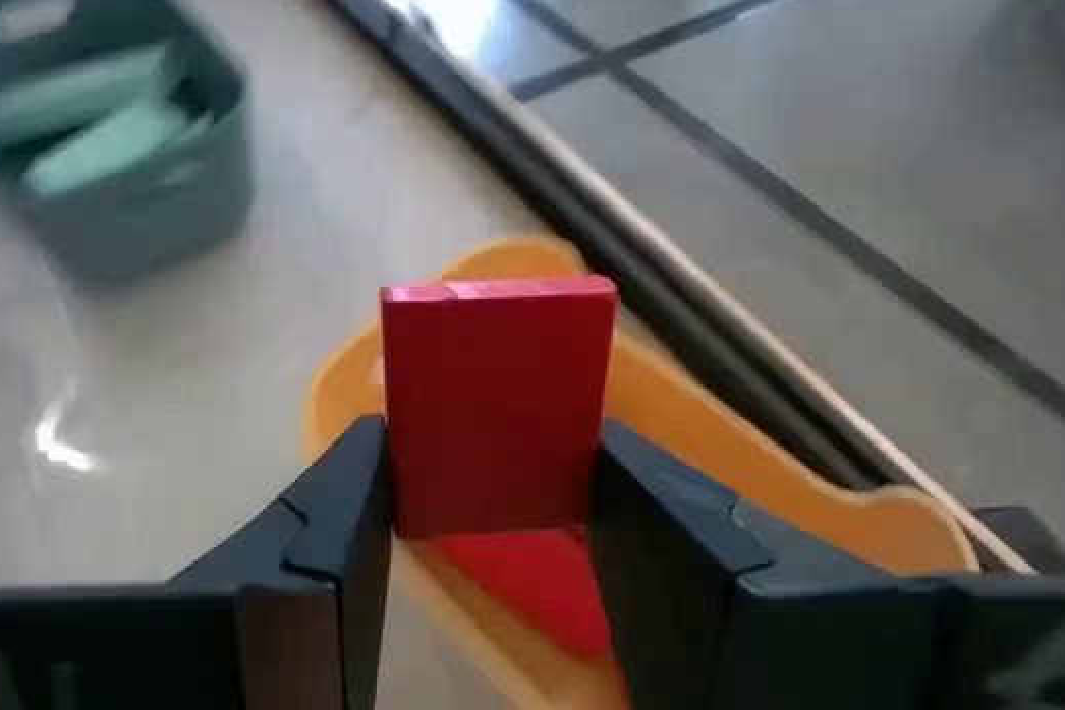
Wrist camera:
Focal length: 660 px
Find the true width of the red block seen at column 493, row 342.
2.9 cm
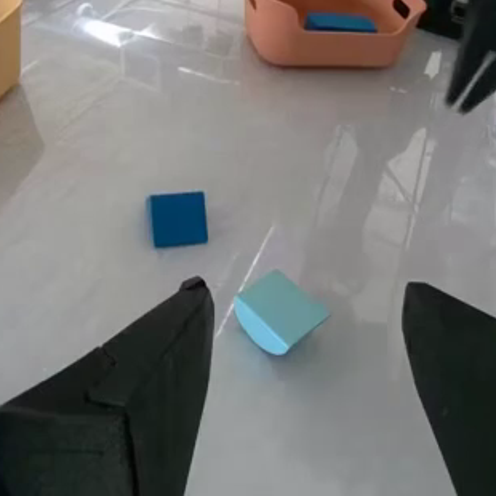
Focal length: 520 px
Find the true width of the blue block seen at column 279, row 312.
3.3 cm
